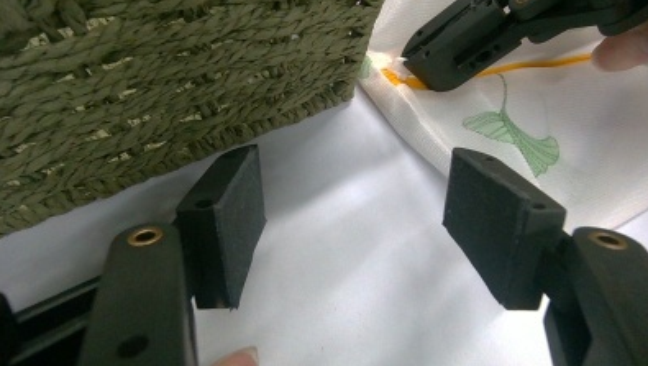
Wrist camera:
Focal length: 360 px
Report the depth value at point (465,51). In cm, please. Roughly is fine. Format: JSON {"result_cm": 14}
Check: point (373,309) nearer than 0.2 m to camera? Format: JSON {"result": true}
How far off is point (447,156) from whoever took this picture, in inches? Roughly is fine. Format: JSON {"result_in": 6}
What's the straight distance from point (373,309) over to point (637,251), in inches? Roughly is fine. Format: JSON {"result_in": 3}
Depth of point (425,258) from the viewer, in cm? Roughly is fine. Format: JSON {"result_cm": 13}
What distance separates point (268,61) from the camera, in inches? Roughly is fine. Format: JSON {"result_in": 4}
